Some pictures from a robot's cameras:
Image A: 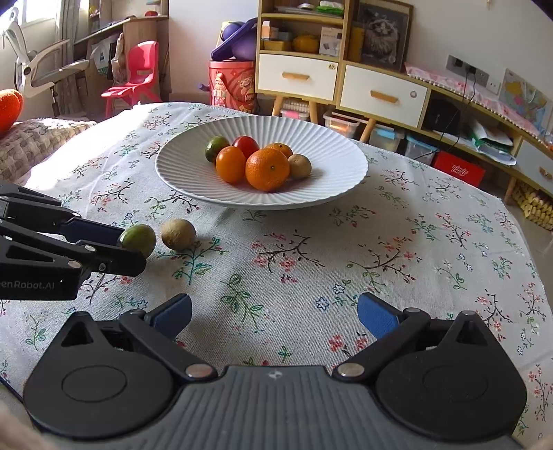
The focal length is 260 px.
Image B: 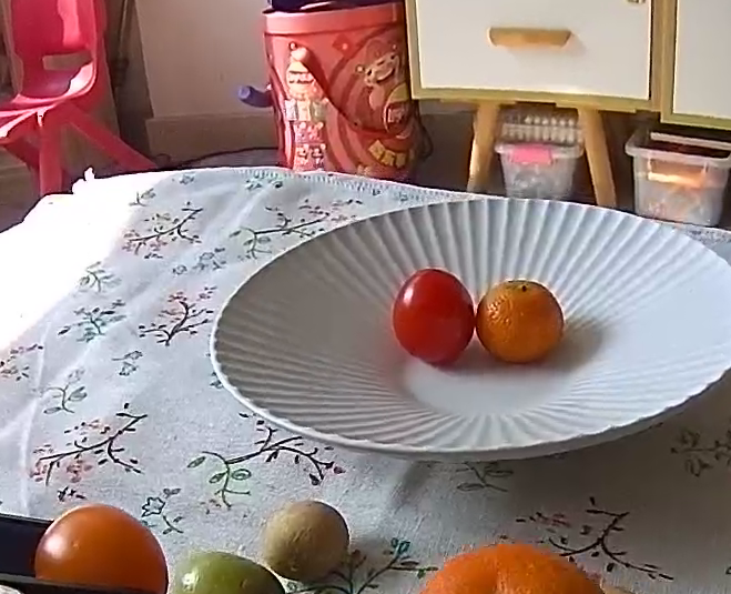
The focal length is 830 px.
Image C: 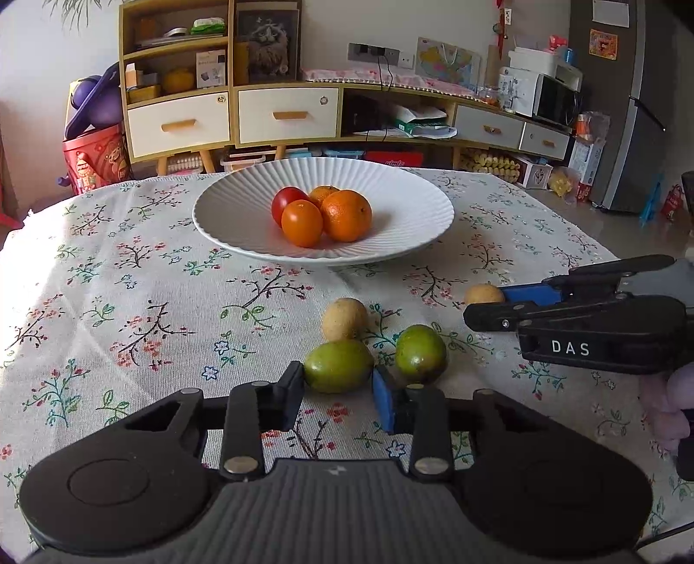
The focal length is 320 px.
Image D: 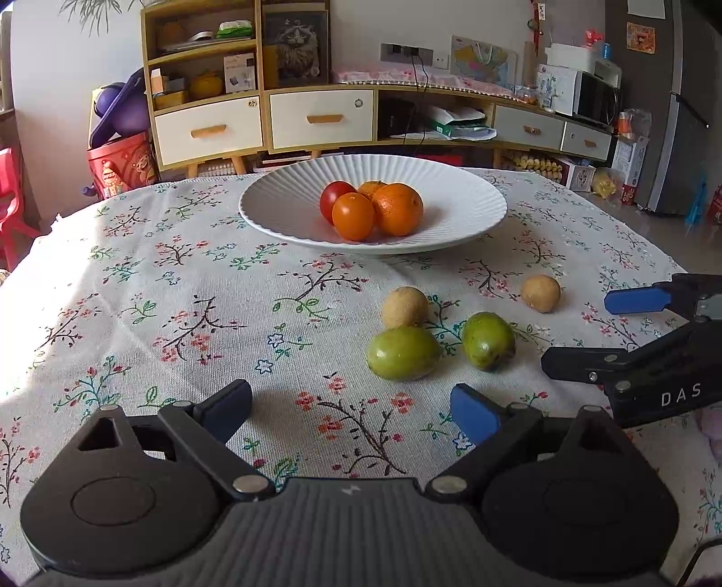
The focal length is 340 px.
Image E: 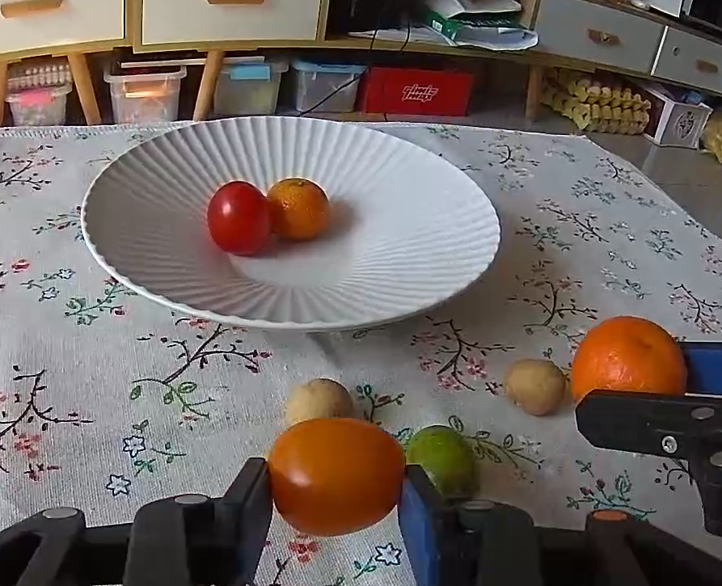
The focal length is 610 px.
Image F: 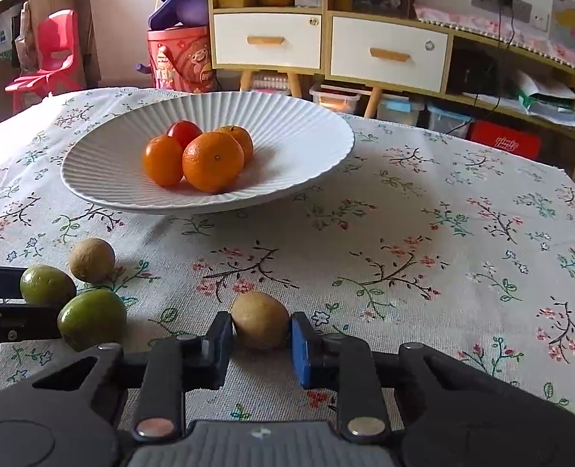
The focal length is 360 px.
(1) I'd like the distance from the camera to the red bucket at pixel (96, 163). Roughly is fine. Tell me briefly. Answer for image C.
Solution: 821 mm.
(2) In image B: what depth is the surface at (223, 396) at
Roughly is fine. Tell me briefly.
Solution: Close to 341 mm.
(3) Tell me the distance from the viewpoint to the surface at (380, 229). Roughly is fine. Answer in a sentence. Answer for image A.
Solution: It's about 232 mm away.
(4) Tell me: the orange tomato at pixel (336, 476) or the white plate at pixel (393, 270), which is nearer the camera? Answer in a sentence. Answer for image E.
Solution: The closer one is the orange tomato.
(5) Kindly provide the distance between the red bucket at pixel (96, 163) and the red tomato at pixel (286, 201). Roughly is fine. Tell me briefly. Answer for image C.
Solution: Best guess: 1061 mm.
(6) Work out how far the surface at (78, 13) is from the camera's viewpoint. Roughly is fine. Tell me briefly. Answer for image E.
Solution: About 945 mm.
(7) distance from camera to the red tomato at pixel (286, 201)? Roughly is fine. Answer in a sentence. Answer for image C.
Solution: It's about 248 mm away.
